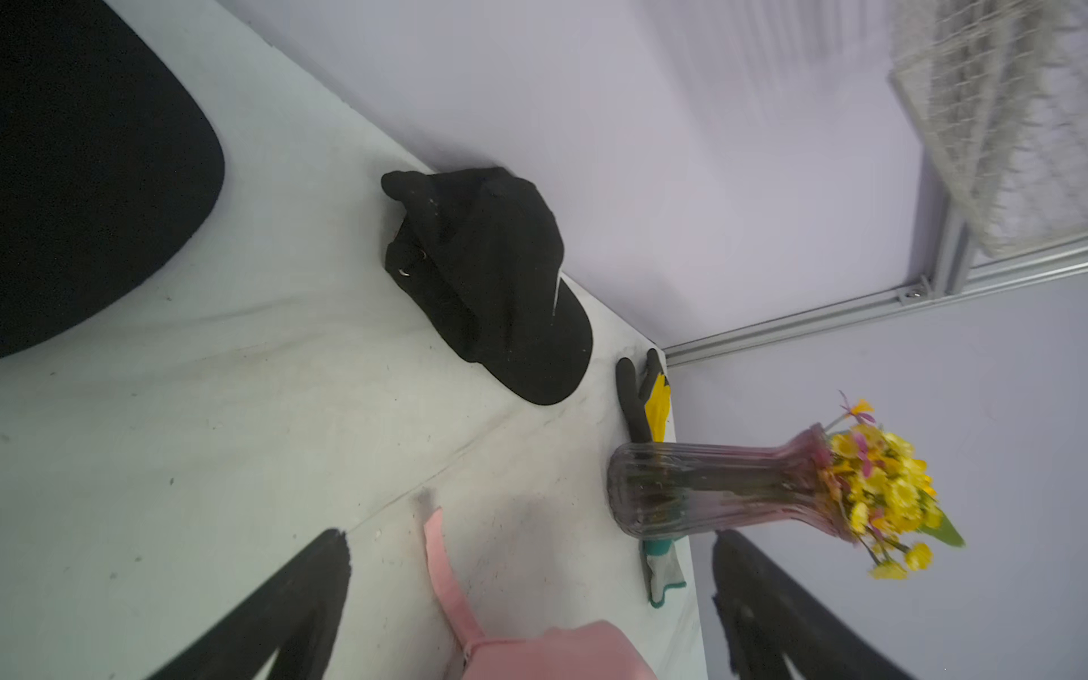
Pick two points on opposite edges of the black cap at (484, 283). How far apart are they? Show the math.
Physical size: about 11.7 cm
Edge pixels: (419, 305), (562, 258)
Apparent size = sqrt((562 - 419)^2 + (305 - 258)^2) = 151 px
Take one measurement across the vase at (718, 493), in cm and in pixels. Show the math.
Physical size: about 20.8 cm
Edge pixels: (610, 505), (826, 483)
Apparent size = sqrt((826 - 610)^2 + (505 - 483)^2) = 217 px
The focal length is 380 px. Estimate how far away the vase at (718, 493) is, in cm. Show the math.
Depth = focal length * physical size / apparent size = 380 * 20.8 / 217 = 36.4 cm
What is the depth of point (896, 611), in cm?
48.3
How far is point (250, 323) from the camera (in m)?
0.205
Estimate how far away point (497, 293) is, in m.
0.268
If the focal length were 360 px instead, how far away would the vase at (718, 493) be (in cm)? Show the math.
Depth = focal length * physical size / apparent size = 360 * 20.8 / 217 = 34.5 cm
